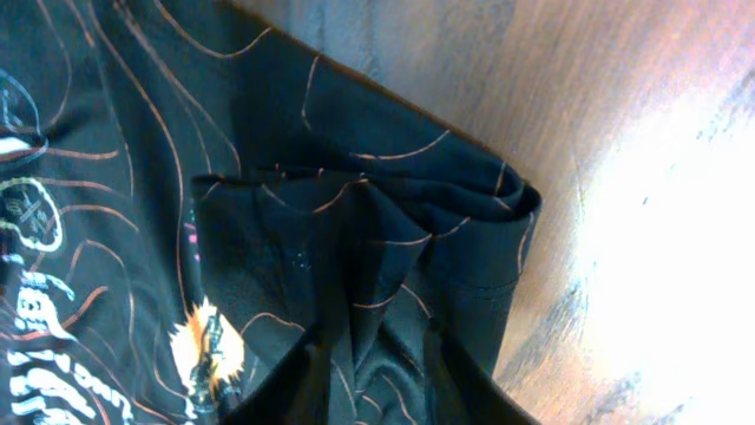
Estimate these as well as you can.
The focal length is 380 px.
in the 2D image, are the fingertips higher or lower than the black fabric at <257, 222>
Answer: The fingertips are lower in the 2D image.
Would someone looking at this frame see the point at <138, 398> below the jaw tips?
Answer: Yes.
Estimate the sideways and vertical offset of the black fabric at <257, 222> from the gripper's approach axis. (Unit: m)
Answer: Move 0.027 meters to the left and 0.031 meters up.
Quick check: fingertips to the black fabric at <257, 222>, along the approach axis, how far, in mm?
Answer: Approximately 9 millimeters.
